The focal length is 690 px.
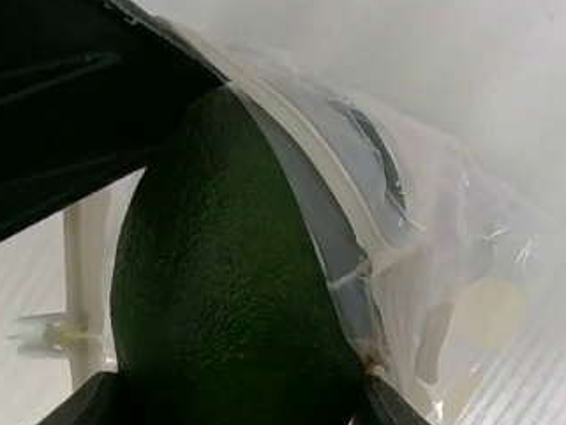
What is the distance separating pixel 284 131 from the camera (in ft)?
0.448

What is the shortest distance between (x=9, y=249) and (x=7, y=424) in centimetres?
6.3

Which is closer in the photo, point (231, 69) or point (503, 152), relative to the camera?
point (231, 69)

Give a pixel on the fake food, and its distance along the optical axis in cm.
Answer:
(223, 311), 11.7 cm

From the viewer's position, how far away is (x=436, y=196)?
0.731 ft

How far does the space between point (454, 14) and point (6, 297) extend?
18.1 cm

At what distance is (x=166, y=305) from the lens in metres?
0.119

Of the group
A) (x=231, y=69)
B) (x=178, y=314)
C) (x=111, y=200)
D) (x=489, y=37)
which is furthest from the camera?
(x=489, y=37)

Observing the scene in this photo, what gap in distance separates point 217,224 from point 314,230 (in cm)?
1.7

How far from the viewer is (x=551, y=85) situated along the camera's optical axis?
9.16 inches

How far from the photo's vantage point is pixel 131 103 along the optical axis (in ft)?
0.470

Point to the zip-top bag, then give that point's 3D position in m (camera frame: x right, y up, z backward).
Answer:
(457, 258), at (0.056, -0.015, -0.222)

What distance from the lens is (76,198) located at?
0.461ft

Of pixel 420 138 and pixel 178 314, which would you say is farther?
pixel 420 138

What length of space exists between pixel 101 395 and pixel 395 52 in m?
0.161

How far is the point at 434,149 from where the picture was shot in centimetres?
23.1

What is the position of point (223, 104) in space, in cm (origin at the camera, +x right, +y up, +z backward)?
(-1.2, 2.1, -14.0)

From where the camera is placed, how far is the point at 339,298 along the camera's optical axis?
122 millimetres

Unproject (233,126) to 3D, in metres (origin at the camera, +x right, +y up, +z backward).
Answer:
(-0.009, 0.016, -0.134)
